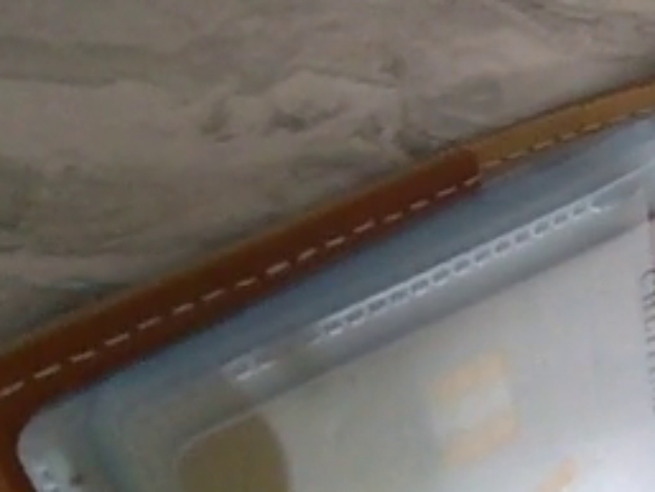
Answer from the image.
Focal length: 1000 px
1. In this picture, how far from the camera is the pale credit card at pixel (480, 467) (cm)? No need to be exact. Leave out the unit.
10
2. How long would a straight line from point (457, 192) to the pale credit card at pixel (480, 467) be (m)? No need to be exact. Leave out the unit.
0.03
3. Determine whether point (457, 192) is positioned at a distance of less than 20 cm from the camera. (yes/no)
Yes
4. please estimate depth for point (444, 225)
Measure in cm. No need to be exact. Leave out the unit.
10
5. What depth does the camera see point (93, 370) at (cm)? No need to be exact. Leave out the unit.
9
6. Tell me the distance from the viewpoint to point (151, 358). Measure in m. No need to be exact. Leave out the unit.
0.09
